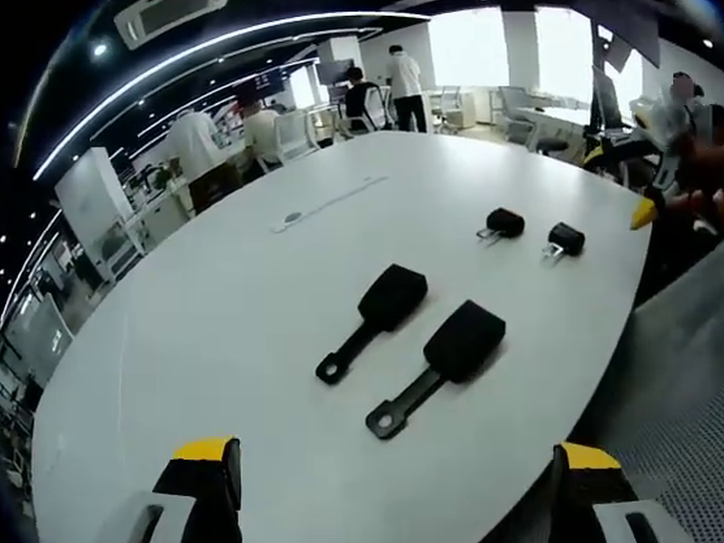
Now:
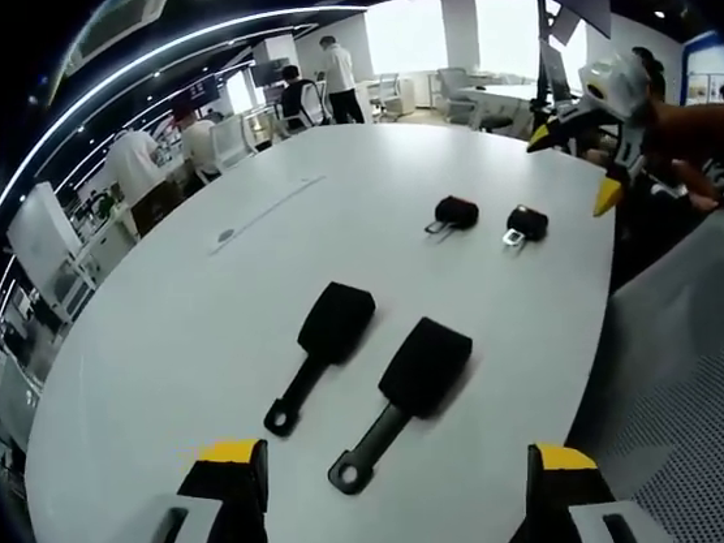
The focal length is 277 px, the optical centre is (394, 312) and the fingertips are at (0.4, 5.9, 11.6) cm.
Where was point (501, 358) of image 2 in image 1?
[531, 346]
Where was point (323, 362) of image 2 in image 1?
[376, 328]
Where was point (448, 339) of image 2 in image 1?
[486, 320]
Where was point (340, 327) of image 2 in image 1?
[395, 301]
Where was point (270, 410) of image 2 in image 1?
[323, 361]
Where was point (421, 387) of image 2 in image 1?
[458, 357]
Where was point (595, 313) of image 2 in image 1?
[618, 317]
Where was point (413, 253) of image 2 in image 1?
[464, 252]
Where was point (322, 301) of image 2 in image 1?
[383, 278]
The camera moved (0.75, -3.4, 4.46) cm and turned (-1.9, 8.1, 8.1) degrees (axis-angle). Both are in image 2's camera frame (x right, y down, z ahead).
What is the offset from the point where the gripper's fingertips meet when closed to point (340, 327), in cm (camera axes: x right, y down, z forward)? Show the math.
Match in image 1: (395, 301)
Lens distortion: small
With the camera's turn undone = (395, 301) rotated by (1.9, -8.1, -8.1) degrees = (353, 294)
Parallax in y = 294 - 327 = -33 px
Pixels from centre = 294 - 312 = -18 px
Depth = (focal length · move down - pixels from centre · move ahead) / parallax = (277 · (-3.4) - (-18) · 4.46) / (-33) = (-941.8 - (-80.28)) / (-33) = -861.52 / (-33) = 26.1 cm
Right of the camera = (x - centre x) · depth / focal length = (340 - 394) · 26.1 / 277 = -5.1 cm
Down from the camera = (y - centre y) · depth / focal length = (327 - 312) · 26.1 / 277 = 1.4 cm
Offset = (right, down, depth) - fingertips = (-5.1, 1.4, 26.1) - (0.4, 5.9, 11.6) = (-5.5, -4.5, 14.5) cm
Between the fingers? no
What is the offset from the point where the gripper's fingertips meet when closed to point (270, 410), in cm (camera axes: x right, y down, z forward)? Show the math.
Match in image 1: (323, 361)
Lens distortion: too large to triangulate
Depth ≈ 22.3 cm
Right of the camera ≈ -11.3 cm
Down from the camera ≈ 8.9 cm
Offset = (right, down, depth) - fingertips = (-11.3, 8.9, 22.3) - (0.4, 5.9, 11.6) = (-11.7, 3.0, 10.7) cm
Between the fingers? no
